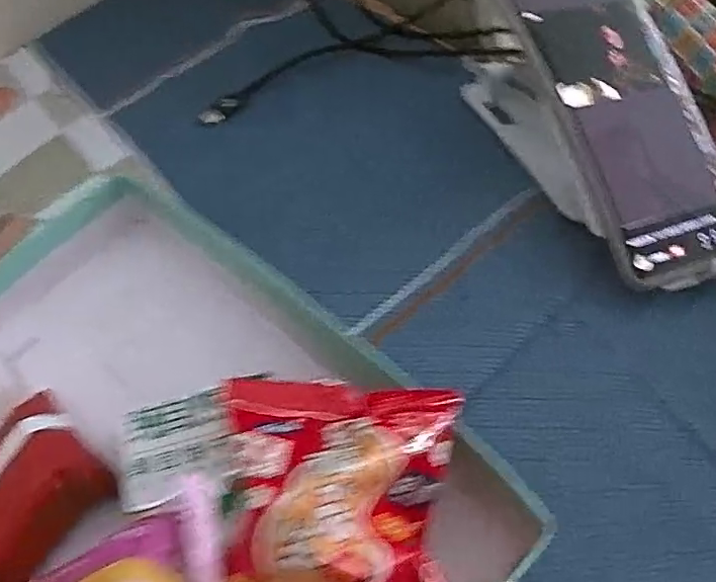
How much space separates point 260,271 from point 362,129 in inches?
4.90

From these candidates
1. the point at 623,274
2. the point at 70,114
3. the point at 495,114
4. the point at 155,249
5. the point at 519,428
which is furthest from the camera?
the point at 70,114

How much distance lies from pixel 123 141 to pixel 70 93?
8.3 centimetres

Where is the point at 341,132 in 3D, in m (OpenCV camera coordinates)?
(-0.006, -0.081, 0.310)

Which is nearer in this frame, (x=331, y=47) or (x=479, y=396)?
(x=479, y=396)

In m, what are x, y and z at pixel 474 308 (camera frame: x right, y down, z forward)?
(0.046, 0.006, 0.242)

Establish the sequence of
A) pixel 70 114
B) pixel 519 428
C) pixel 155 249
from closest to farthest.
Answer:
1. pixel 519 428
2. pixel 155 249
3. pixel 70 114

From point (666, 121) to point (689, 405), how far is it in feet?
0.383

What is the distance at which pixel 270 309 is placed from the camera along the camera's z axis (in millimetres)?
237

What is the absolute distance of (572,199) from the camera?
0.266m

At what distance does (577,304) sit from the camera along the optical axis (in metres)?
0.242

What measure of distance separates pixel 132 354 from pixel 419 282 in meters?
0.119

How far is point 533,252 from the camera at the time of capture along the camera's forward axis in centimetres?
25.7

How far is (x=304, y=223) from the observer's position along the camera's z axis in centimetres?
27.4

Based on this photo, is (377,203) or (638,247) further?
(377,203)

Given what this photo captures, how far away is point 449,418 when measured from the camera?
0.568 ft

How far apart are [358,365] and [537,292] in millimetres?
87

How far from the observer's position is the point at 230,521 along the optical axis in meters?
0.138

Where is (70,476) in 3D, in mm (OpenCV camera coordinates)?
(-92, 59, 178)

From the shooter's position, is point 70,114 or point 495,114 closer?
point 495,114

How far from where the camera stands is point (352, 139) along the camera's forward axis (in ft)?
1.006

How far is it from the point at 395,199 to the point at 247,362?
103mm

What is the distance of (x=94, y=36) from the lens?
0.408m
